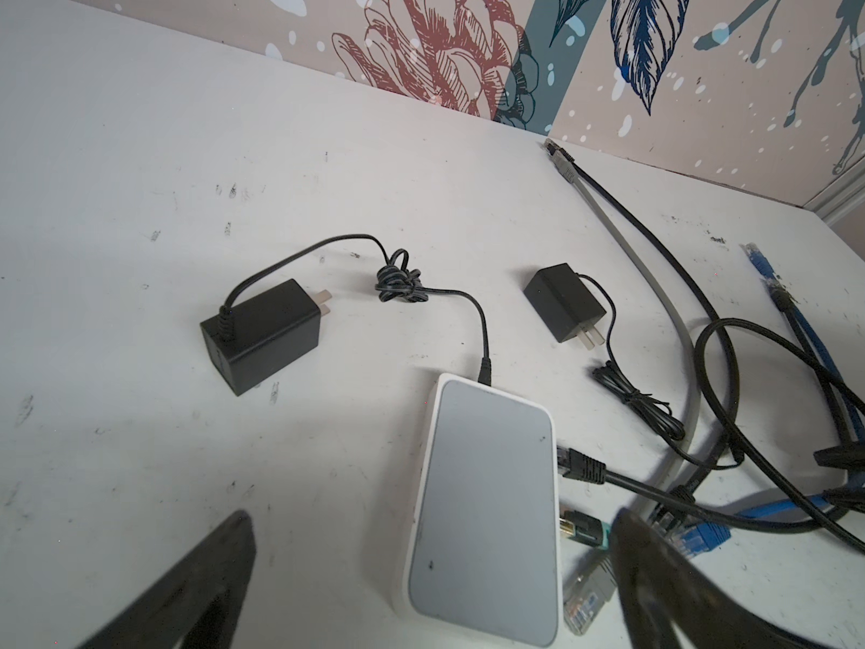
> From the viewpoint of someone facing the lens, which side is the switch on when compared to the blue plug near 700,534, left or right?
right
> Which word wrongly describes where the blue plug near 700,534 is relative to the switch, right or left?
left
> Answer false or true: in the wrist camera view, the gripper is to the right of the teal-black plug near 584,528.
false
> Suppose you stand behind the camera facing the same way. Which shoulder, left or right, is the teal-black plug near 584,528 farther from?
left
